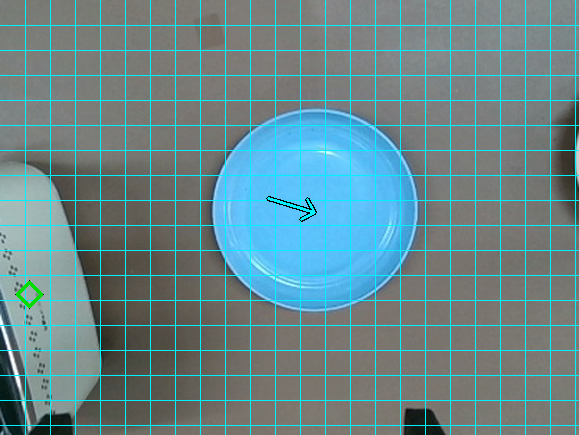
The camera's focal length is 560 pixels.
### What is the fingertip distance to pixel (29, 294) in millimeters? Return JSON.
{"answer_mm": 322}

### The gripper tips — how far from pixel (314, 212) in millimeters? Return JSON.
{"answer_mm": 400}

